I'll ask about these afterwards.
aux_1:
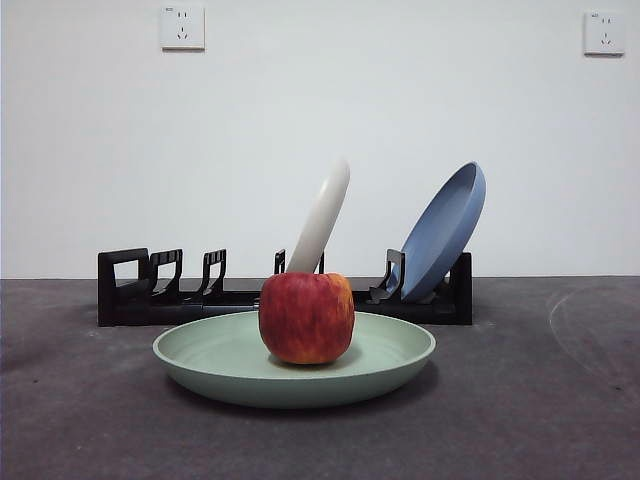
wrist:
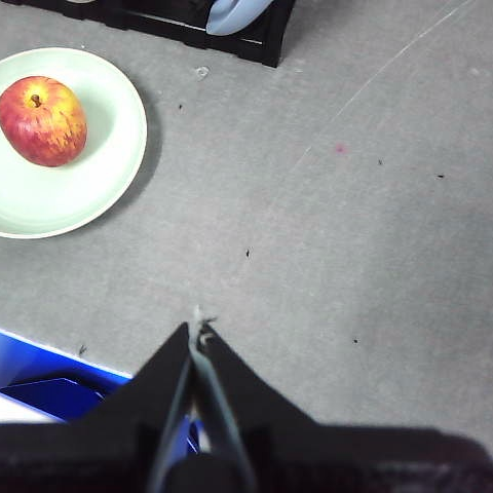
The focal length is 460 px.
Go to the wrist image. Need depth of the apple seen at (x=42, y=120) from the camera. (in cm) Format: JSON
{"result_cm": 38.1}
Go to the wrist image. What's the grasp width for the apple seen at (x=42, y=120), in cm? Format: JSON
{"result_cm": 6.7}
